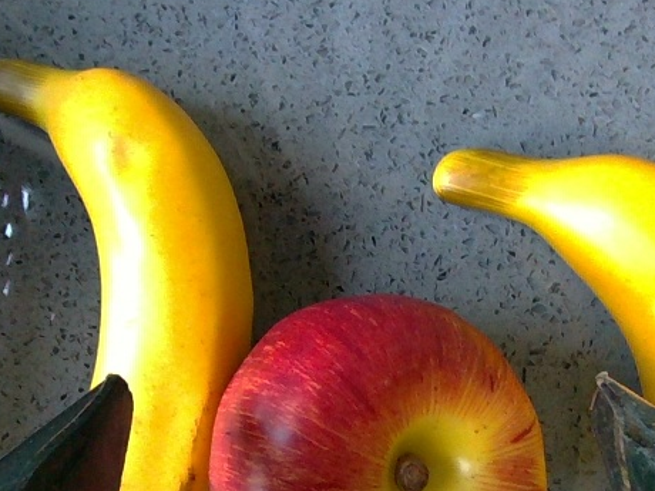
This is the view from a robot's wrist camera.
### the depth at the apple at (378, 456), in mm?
The camera sees the apple at (378, 456) at a depth of 102mm.

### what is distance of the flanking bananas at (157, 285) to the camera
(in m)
From where the picture was taken, the flanking bananas at (157, 285) is about 0.140m away.

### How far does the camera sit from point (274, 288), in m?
The z-distance from the camera to point (274, 288) is 0.177m.

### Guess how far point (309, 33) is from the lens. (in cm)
Point (309, 33) appears at a camera distance of 18.8cm.

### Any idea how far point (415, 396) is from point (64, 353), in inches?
In the real scene, point (415, 396) and point (64, 353) are separated by 4.7in, point to point.

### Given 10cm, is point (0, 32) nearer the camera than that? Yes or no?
No.

